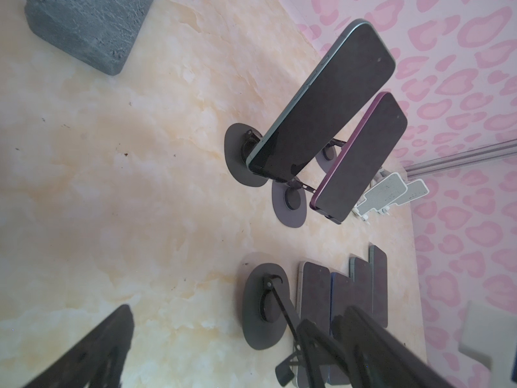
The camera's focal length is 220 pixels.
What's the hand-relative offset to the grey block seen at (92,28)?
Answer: 4.4 inches left / 4.7 inches up / 5.8 inches forward
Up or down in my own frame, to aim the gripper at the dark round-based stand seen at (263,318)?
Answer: down
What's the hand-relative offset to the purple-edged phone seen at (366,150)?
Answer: 6.3 inches right / 0.6 inches up / 7.5 inches forward
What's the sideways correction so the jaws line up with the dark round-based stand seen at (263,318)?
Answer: 1.2 inches right
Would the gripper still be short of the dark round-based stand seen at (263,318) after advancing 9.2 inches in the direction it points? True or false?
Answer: false
